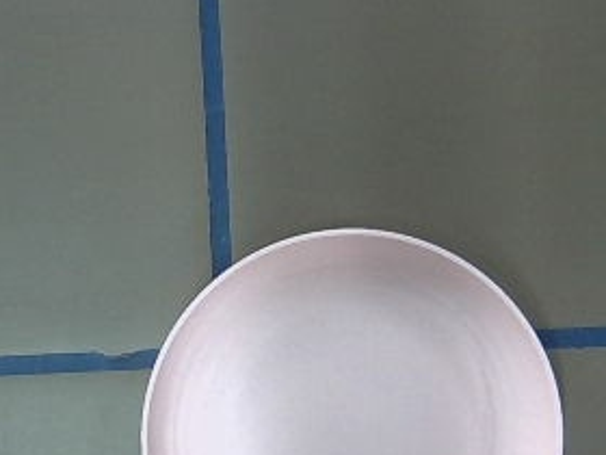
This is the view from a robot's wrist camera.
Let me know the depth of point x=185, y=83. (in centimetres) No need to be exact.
Roughly 51 centimetres from the viewpoint.
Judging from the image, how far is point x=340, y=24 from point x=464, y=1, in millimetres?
~60 millimetres
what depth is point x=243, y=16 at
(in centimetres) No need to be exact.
Around 51 centimetres.
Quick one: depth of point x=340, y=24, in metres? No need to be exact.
Roughly 0.51 metres.
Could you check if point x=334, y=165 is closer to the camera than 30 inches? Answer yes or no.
Yes
